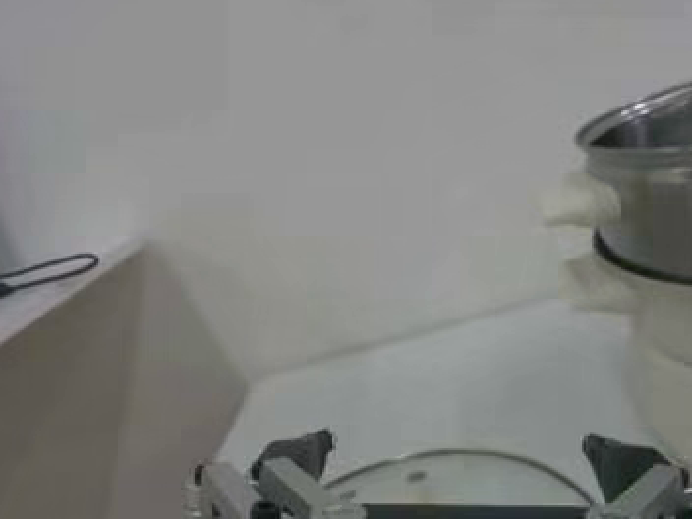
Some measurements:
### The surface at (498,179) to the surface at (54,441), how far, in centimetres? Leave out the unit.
64.6

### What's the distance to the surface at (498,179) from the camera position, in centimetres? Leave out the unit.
70.4

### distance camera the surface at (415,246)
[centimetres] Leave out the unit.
73.8

